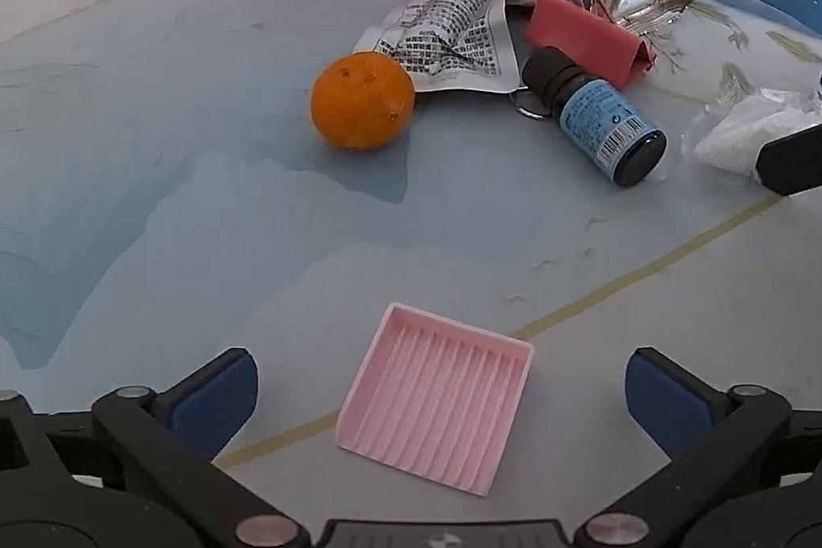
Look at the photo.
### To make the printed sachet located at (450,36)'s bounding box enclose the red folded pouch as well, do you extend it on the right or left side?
right

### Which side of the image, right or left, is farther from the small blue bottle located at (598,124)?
left

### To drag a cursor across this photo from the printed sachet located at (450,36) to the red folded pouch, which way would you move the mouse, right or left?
right

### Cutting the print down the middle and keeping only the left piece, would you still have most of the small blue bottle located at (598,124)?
no

